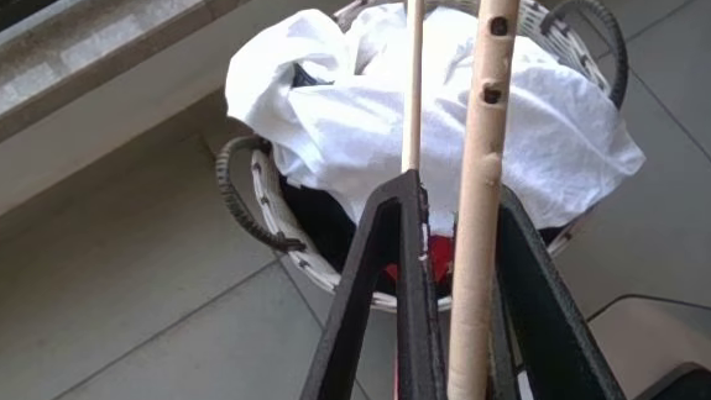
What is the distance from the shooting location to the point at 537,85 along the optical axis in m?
0.809

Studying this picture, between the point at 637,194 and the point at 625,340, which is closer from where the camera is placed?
the point at 625,340

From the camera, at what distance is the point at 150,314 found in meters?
1.163

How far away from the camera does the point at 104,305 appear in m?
1.171

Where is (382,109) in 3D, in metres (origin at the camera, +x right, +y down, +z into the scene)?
(0.026, -0.088, 0.786)

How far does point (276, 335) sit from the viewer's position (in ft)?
3.743

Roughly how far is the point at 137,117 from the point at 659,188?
2.492 feet

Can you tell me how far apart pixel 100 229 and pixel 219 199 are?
0.596 feet

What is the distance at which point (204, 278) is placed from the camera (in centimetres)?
117.7

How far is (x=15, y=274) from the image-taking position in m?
1.192

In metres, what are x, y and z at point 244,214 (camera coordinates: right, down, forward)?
(-0.108, 0.014, 0.786)

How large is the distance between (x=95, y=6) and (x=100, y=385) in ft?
1.691

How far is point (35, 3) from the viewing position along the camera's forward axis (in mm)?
971

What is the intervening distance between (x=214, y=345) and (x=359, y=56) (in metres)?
0.492

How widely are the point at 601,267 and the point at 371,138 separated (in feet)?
1.684

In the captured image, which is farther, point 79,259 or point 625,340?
point 79,259

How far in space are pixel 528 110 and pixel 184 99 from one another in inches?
22.43

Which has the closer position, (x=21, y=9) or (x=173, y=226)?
(x=21, y=9)

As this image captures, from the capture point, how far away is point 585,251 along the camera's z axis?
1.157 m

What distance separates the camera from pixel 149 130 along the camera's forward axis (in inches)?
46.62

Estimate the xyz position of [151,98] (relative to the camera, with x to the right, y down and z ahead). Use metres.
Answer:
(-0.283, -0.141, 1.130)
